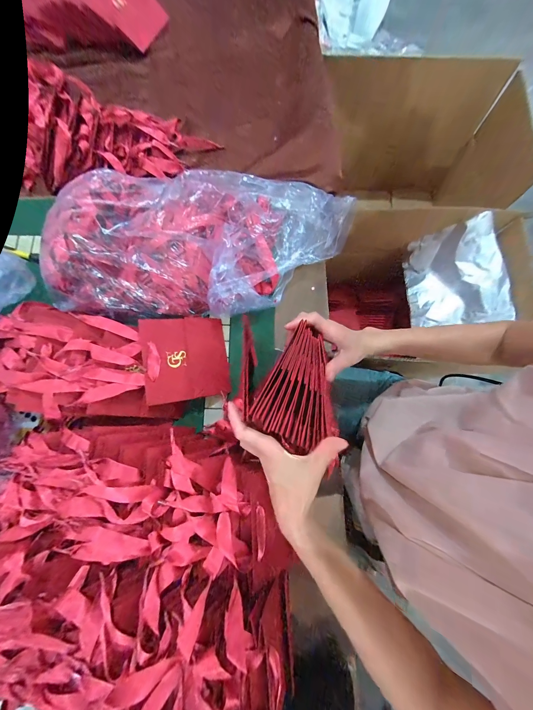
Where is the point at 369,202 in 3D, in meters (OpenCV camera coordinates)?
(0.411, -0.612, 0.987)

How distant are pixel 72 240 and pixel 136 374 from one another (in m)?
0.212

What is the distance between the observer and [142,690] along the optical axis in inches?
9.67

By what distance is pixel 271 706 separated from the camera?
0.889 ft

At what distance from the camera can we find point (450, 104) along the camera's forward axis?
0.876 meters

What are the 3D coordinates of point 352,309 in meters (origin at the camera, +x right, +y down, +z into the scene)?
(0.294, -0.156, 0.846)

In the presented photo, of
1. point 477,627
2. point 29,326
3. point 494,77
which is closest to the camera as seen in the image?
point 477,627

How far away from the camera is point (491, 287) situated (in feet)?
1.997

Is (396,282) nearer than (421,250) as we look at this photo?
No

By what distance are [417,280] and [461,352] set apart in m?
0.437

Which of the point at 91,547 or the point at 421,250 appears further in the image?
the point at 421,250

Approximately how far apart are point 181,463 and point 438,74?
49.65 inches

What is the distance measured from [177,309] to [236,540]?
356mm

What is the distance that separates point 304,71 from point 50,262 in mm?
975

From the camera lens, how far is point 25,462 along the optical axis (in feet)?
1.090

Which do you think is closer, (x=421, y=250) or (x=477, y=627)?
(x=477, y=627)

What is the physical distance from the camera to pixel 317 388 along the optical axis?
1.032ft

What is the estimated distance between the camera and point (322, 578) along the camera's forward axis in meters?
0.263

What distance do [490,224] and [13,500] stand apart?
1.064 meters

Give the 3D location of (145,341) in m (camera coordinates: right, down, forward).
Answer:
(-0.194, -0.022, 0.395)

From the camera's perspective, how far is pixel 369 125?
3.203 feet

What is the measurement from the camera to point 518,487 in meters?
0.195

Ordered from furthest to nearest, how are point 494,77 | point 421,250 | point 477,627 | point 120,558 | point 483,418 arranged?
1. point 494,77
2. point 421,250
3. point 120,558
4. point 483,418
5. point 477,627
